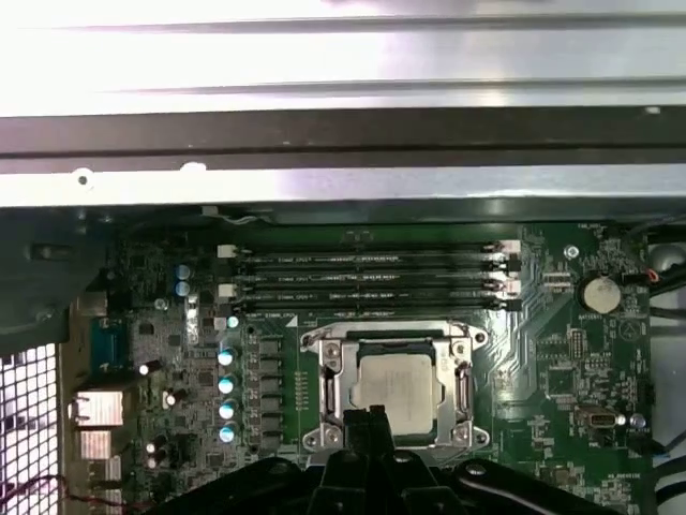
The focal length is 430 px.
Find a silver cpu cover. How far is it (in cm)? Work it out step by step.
Location: (411, 367)
Opposite edges: (319, 387), (471, 385)
Span in the image = √((471 - 319)² + (387 - 385)²) = 152 px
Real span ≈ 8.2 cm
Depth = focal length · real span / span in the image = 430 · 8.2 / 152 = 23.2 cm
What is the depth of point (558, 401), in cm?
23.4
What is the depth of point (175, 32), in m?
0.26
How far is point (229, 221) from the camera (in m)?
0.22
